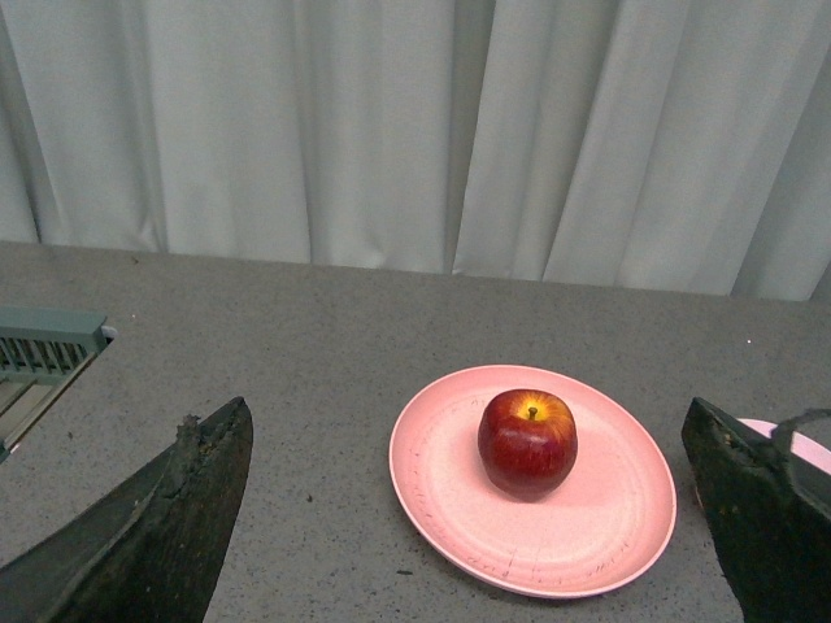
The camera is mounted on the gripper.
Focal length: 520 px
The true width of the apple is 74 mm.
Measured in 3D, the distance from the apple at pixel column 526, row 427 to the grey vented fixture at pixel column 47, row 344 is 561 mm.
